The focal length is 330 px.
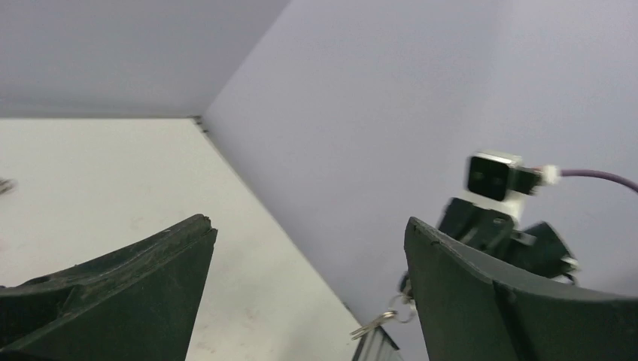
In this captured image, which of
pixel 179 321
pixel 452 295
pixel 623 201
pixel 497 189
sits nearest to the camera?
pixel 452 295

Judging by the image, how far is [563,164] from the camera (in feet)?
2.134

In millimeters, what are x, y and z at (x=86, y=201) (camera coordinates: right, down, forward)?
(-359, 27, 500)

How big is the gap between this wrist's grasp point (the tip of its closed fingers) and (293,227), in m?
0.743

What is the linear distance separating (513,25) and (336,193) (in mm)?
519

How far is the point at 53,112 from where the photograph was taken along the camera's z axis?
57.5 cm

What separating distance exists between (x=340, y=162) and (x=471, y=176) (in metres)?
0.508

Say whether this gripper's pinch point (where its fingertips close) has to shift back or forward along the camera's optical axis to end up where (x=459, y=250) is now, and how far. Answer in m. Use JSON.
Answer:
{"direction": "back", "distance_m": 0.049}

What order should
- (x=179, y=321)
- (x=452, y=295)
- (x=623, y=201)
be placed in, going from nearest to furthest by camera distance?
(x=452, y=295) < (x=179, y=321) < (x=623, y=201)

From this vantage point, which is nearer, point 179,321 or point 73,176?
point 179,321

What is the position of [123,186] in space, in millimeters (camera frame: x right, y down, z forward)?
(-341, 3, 569)

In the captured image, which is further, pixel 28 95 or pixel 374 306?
pixel 374 306

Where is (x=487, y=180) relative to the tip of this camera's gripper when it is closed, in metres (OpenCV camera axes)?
(0.166, -0.020, 0.157)

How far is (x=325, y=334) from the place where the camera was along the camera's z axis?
27.16 inches

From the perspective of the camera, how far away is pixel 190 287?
0.407 ft

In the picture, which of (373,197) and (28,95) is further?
(373,197)

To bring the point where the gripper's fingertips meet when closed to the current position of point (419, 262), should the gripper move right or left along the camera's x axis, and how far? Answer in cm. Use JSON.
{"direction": "right", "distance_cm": 4.4}

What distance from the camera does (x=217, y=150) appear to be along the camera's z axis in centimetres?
85.6

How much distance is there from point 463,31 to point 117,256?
76.7cm

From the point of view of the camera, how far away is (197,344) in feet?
1.570

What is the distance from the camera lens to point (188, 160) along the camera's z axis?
0.742 meters

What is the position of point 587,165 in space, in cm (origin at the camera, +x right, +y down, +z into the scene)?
(53.6, -3.7, 63.7)

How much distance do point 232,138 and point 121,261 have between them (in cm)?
85.5

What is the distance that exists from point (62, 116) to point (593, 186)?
3.400 feet

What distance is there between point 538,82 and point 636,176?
0.253 meters

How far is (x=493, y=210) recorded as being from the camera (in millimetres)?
293

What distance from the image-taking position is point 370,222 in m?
0.809
